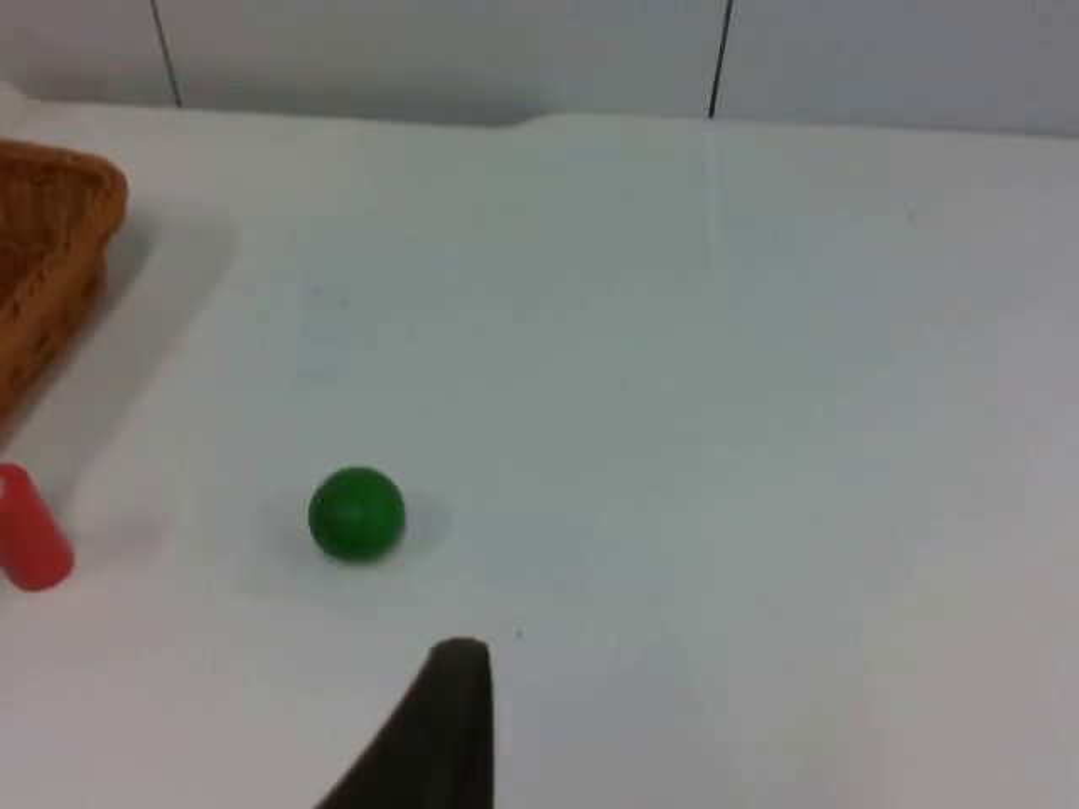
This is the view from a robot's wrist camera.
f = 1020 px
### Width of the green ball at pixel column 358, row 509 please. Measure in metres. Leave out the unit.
0.043

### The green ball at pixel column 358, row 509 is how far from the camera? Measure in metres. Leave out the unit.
0.466

